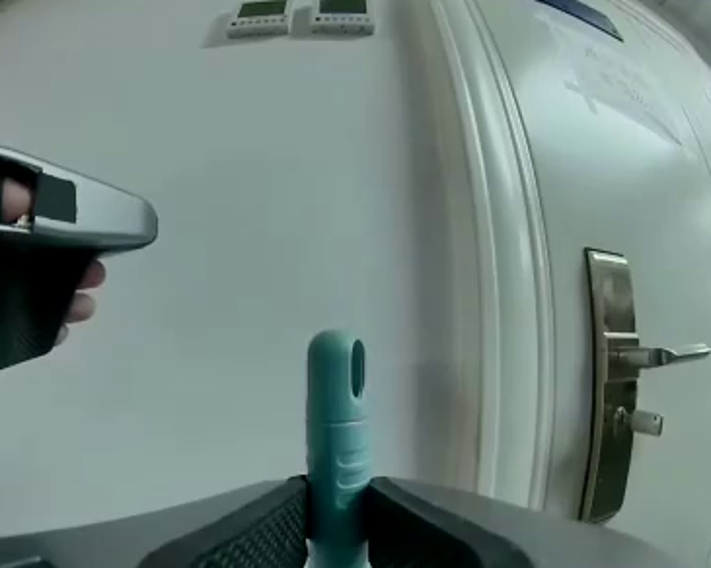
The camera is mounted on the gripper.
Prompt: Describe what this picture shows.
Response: A gripper holds a teal handle with a hole near its end in front of a pale wall and a light-coloured door with a metal handle, while a hand holding a grey and black device is visible at the left.

Prompt: closest to cam between the spot at pixel [166, 113] and the spot at pixel [256, 362]?
Response: the spot at pixel [256, 362]

Prompt: What distance separates the white wall seen at [236, 201] from the camera, in centimeters? A rough figure will do.
Response: 28 centimeters

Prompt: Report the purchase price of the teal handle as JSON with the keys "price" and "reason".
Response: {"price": null, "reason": "The price can't be told from the photo."}

Prompt: Could you estimate how far the point seen at [332, 393] is from the camera, in centimeters? A rough figure will do.
Response: 9 centimeters

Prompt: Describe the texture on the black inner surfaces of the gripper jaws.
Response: The black surfaces have a fine, bumpy, grid-like texture.

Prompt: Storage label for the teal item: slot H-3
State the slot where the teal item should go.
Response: Slot H-3

Prompt: The spot at pixel [534, 259] nearer to the lens than the spot at pixel [402, 467]? (Y/N)
Response: N

